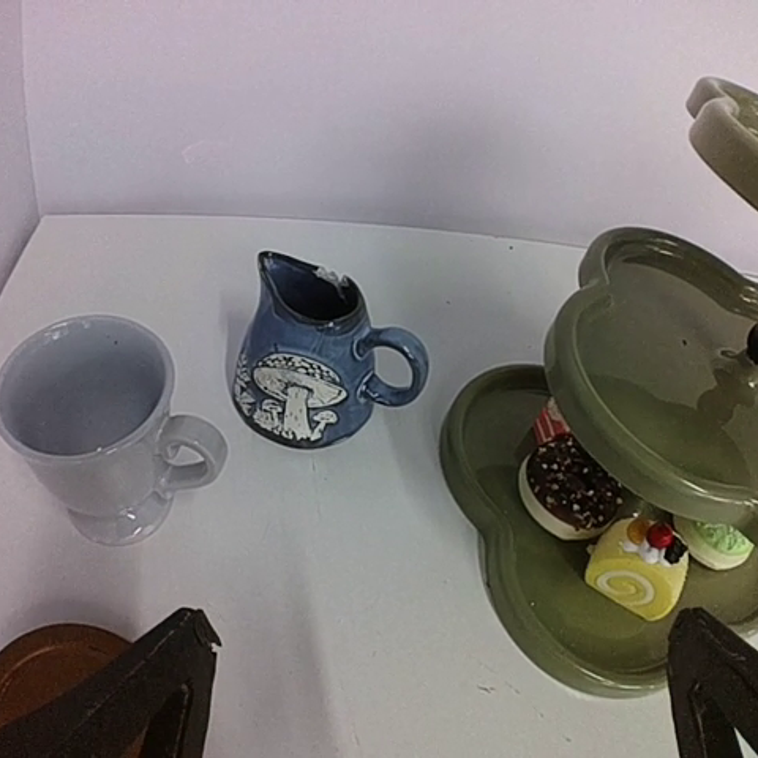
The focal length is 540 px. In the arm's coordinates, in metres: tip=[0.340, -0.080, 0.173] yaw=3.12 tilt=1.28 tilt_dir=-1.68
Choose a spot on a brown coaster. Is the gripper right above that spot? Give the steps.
Brown coaster: at (33, 695)
Going straight down, the gripper lands at: (342, 744)
Offset right in the picture ≈ -0.148 m
Offset up in the picture ≈ -0.013 m, after correcting for the viewing angle (in raw pixels, the point is above the landing spot)
Picture right, in the arm's axes = (cos(yaw), sin(yaw)) = (cos(3.12), sin(3.12)) = (-1.000, 0.022)
Picture up, in the arm's axes = (-sin(yaw), cos(yaw)) = (-0.022, -1.000)
Move = offset right · picture right + offset up · picture up = -0.148 · (-1.000, 0.022) + (-0.013) · (-0.022, -1.000) = (0.148, 0.010) m
New position = tip + move = (0.340, -0.080) + (0.148, 0.010) = (0.488, -0.070) m
Length of the move = √(0.148² + 0.010²) = 0.148 m
Lined up (within 0.02 m)? 0.148 ≥ 0.02, so no
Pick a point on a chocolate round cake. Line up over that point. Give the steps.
Chocolate round cake: at (570, 488)
Going straight down, the gripper lands at: (342, 744)
Offset right in the picture ≈ 0.119 m
Offset up in the picture ≈ 0.151 m
Picture right, in the arm's axes = (cos(yaw), sin(yaw)) = (cos(3.12), sin(3.12)) = (-1.000, 0.022)
Picture up, in the arm's axes = (-sin(yaw), cos(yaw)) = (-0.022, -1.000)
Move = offset right · picture right + offset up · picture up = 0.119 · (-1.000, 0.022) + 0.151 · (-0.022, -1.000) = (-0.122, -0.148) m
New position = tip + move = (0.340, -0.080) + (-0.122, -0.148) = (0.218, -0.228) m
Length of the move = √((-0.122)² + (-0.148)²) = 0.192 m
Lined up before moving (within 0.02 m)? 0.192 ≥ 0.02, so no
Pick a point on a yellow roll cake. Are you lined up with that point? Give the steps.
Yellow roll cake: at (637, 570)
Going straight down, the gripper lands at: (342, 744)
Offset right in the picture ≈ 0.148 m
Offset up in the picture ≈ 0.092 m
Picture right, in the arm's axes = (cos(yaw), sin(yaw)) = (cos(3.12), sin(3.12)) = (-1.000, 0.022)
Picture up, in the arm's axes = (-sin(yaw), cos(yaw)) = (-0.022, -1.000)
Move = offset right · picture right + offset up · picture up = 0.148 · (-1.000, 0.022) + 0.092 · (-0.022, -1.000) = (-0.150, -0.089) m
New position = tip + move = (0.340, -0.080) + (-0.150, -0.089) = (0.190, -0.169) m
Length of the move = √((-0.150)² + (-0.089)²) = 0.174 m
Lined up (within 0.02 m)? 0.174 ≥ 0.02, so no
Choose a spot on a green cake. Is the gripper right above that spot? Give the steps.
Green cake: at (720, 542)
Going straight down, the gripper lands at: (342, 744)
Offset right in the picture ≈ 0.228 m
Offset up in the picture ≈ 0.118 m
Picture right, in the arm's axes = (cos(yaw), sin(yaw)) = (cos(3.12), sin(3.12)) = (-1.000, 0.022)
Picture up, in the arm's axes = (-sin(yaw), cos(yaw)) = (-0.022, -1.000)
Move = offset right · picture right + offset up · picture up = 0.228 · (-1.000, 0.022) + 0.118 · (-0.022, -1.000) = (-0.231, -0.113) m
New position = tip + move = (0.340, -0.080) + (-0.231, -0.113) = (0.109, -0.193) m
Length of the move = √((-0.231)² + (-0.113)²) = 0.257 m
Lined up (within 0.02 m)? 0.257 ≥ 0.02, so no
